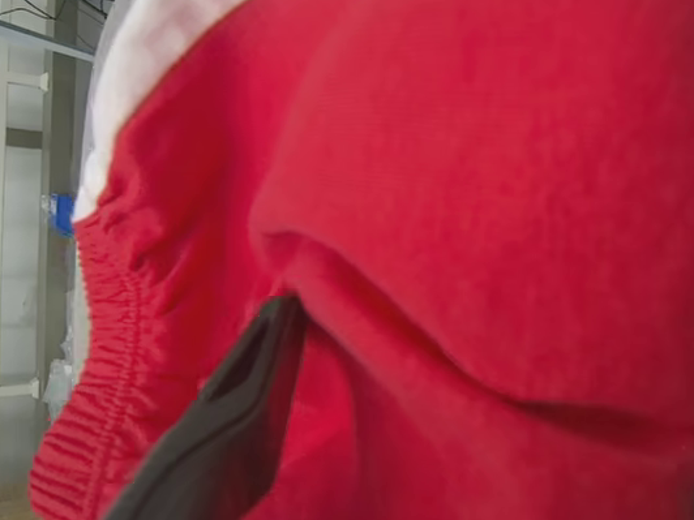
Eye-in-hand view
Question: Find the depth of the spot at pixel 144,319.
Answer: Estimated at 14.2 cm.

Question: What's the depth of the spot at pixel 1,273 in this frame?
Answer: I'd say 221.8 cm.

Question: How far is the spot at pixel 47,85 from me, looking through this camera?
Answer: The camera is 218.1 cm from the spot at pixel 47,85.

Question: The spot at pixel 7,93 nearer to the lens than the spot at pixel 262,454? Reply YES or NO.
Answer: NO

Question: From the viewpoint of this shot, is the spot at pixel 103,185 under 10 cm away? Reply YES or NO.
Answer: NO

